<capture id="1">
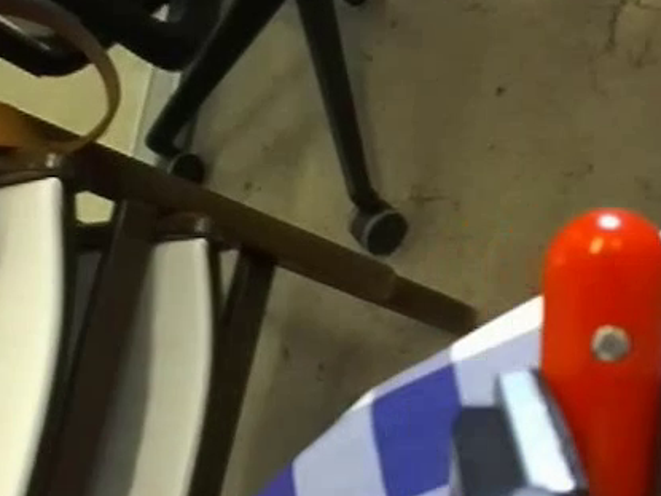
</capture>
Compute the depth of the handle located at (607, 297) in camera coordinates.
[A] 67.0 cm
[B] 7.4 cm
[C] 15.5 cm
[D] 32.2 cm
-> C
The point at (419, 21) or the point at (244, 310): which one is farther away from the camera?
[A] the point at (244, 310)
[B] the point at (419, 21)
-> B
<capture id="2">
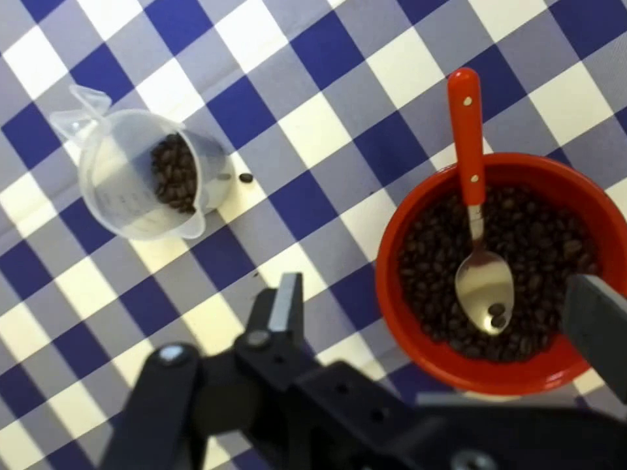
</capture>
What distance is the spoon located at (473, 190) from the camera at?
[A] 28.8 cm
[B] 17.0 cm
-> A
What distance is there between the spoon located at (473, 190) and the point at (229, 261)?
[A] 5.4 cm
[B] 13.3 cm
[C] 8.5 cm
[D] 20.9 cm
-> D
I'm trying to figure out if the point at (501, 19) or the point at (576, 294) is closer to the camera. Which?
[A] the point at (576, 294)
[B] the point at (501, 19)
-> A
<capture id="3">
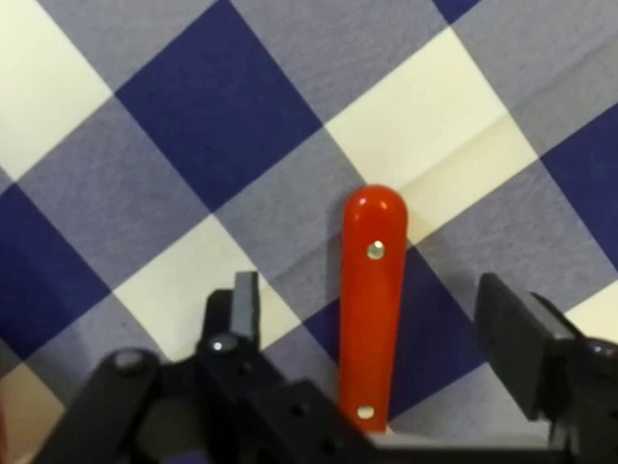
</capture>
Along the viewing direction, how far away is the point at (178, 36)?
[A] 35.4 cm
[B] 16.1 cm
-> B
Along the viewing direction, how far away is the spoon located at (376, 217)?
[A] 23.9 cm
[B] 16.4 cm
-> B
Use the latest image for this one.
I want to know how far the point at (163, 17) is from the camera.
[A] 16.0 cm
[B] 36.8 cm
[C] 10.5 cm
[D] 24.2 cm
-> A
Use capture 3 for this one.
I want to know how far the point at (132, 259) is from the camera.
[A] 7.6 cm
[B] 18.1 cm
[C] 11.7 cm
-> B
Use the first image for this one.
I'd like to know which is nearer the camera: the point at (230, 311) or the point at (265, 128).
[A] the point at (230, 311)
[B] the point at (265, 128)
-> A
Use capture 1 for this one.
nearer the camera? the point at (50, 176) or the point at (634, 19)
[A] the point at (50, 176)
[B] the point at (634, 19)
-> A
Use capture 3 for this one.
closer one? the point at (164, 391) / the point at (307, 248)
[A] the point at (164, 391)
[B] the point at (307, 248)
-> A
